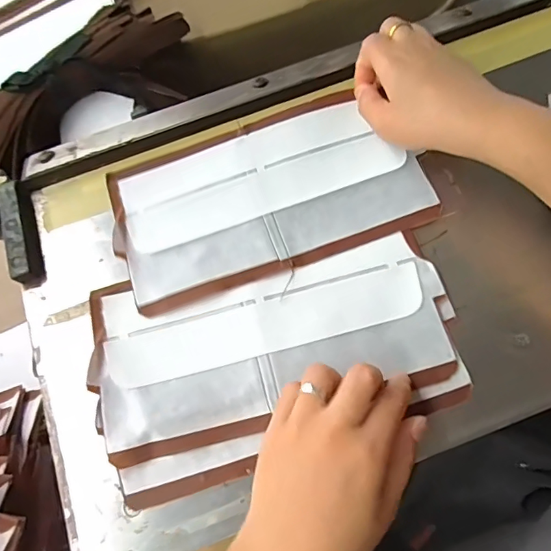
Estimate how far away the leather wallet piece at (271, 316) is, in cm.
31.4
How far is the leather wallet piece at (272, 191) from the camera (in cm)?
34.9
